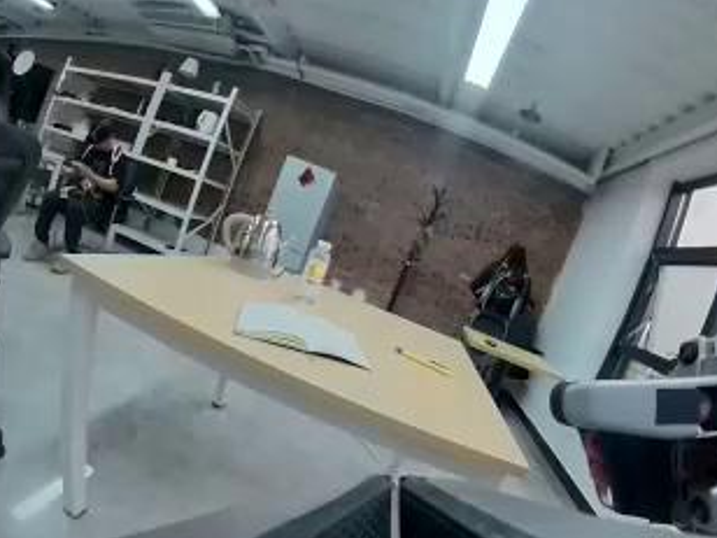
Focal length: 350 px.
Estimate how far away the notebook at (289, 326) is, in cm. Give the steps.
Physical size ~ 27.2 cm
Endpoints: (241, 314), (358, 345)
Size in pixels = sqrt((358 - 241)**2 + (345 - 314)**2) = 121 px
Distance from the camera = focal length * physical size / size in pixels = 350 * 27.2 / 121 = 78.7 cm
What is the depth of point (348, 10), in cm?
252.5
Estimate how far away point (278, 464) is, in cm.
140.9
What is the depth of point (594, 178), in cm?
322.5
